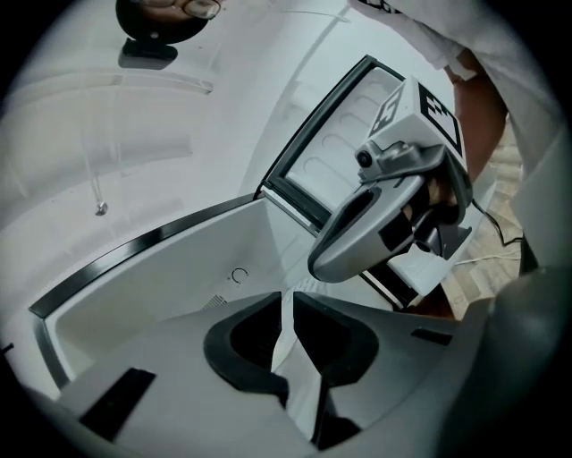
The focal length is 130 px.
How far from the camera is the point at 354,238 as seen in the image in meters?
0.083

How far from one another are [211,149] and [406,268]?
3.412 m

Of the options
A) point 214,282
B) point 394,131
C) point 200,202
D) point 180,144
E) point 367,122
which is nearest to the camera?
point 394,131

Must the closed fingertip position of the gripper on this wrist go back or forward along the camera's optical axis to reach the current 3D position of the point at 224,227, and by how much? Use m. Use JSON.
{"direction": "forward", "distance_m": 0.114}

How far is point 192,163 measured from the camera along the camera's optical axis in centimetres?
272.6

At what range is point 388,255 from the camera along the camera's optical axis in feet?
0.254

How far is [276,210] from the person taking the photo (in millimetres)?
296

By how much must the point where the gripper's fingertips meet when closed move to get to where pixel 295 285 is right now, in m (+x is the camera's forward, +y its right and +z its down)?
(0.247, 0.015, 0.108)

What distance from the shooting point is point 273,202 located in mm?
299

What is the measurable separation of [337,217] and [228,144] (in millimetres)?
2955

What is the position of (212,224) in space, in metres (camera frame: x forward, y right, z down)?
(0.189, -0.113, -0.004)

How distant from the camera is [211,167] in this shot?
2669 millimetres

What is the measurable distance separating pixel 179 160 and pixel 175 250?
353.8 cm

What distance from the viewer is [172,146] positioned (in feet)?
6.621

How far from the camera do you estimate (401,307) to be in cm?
28.8

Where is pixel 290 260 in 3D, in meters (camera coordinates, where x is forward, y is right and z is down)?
(0.331, 0.008, 0.082)

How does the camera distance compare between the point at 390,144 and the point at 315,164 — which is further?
the point at 315,164

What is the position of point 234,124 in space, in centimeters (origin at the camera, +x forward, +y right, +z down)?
(204.4, -96.6, -190.5)

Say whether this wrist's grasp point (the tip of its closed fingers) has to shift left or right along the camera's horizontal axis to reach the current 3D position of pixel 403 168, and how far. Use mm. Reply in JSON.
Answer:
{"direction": "right", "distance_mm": 81}

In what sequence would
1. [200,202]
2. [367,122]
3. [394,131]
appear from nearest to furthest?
1. [394,131]
2. [367,122]
3. [200,202]

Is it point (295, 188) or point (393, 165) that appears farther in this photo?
point (295, 188)

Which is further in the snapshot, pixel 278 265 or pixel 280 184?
pixel 278 265

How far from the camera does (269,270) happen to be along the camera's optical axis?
376 mm

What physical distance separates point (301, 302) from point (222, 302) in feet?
0.953

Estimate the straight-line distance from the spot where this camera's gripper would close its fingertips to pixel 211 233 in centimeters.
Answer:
16.3

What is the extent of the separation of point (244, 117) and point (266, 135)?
1.696 feet
